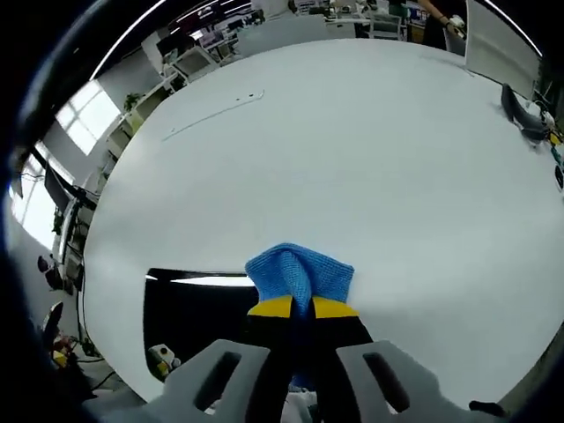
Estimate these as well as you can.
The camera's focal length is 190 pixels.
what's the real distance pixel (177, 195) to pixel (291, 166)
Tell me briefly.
Around 0.176 m, point to point.
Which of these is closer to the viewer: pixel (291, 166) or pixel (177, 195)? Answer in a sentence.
Pretty sure it's pixel (291, 166).
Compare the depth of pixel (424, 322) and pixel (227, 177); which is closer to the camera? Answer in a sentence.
Pixel (424, 322) is in front.
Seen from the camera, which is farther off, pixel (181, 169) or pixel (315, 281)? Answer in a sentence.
Pixel (181, 169) is the farther one.
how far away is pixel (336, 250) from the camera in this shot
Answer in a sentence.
That's 0.149 m.
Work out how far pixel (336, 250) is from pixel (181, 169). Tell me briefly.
0.275 m or so.
